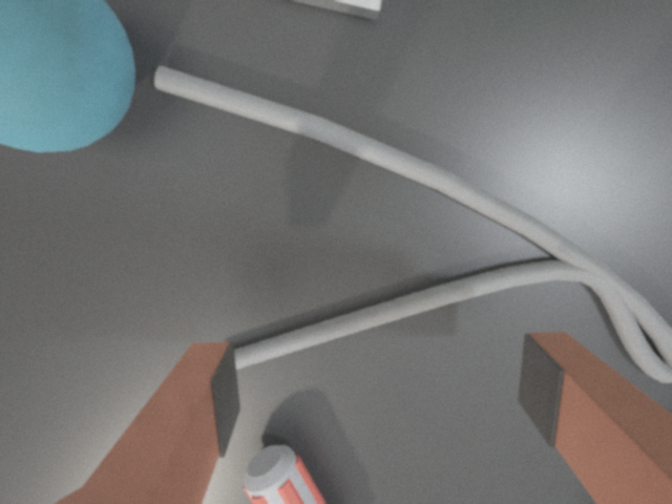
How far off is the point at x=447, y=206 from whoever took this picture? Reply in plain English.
The point at x=447, y=206 sits about 12.9 cm away.
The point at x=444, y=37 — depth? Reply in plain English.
Close to 11.6 cm.
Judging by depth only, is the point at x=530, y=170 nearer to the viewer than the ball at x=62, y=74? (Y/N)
N.
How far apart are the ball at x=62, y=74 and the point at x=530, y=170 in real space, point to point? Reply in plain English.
They're about 12.2 cm apart.
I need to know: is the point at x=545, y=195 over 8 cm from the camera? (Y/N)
Y.
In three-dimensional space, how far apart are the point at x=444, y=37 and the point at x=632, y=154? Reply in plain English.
I'd say 6.6 cm.
